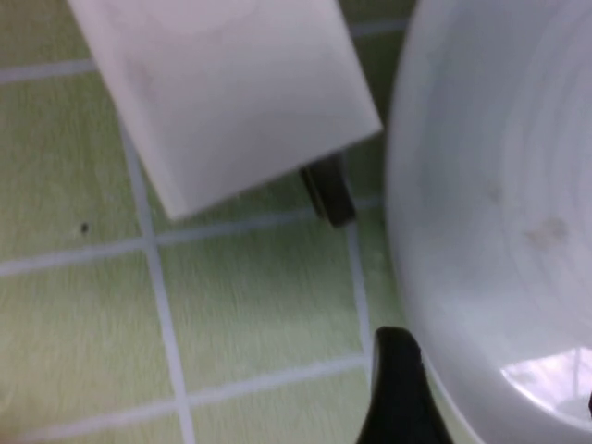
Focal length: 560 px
Operator: Out of the spot at (x=276, y=37) and the spot at (x=23, y=220), which one is the farther away?
Robot: The spot at (x=23, y=220).
Operator: Compute the depth of the spot at (x=56, y=339) in camera coordinates. Answer in inches.
Robot: 5.2 inches.
Operator: distance from camera to the spot at (x=70, y=398)? Answer in inches.
Robot: 5.2 inches.
Operator: I'd like the distance from the camera to the spot at (x=98, y=80). Answer in inches.
Robot: 4.9 inches.
Operator: Say the depth of the spot at (x=421, y=46). Answer in inches.
Robot: 5.3 inches.
Operator: Give the depth of the spot at (x=99, y=265) relative to the camera. Answer in inches.
Robot: 5.1 inches.
Operator: Give the 3D distance separating the spot at (x=98, y=80) and the spot at (x=276, y=37). Answer in inches.
Robot: 1.8 inches.
